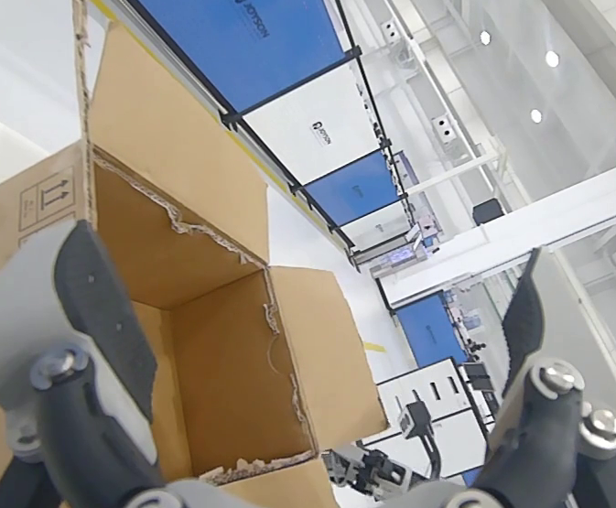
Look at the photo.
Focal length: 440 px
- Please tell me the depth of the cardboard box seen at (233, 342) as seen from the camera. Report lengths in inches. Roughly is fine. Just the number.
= 21
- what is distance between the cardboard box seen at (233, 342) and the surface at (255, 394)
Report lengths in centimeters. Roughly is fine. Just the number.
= 7
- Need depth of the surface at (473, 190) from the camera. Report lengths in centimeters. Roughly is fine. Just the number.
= 669
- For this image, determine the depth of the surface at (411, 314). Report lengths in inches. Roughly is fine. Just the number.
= 240
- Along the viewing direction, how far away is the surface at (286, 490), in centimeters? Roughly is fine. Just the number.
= 38
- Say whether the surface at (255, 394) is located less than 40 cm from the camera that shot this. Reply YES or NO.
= NO
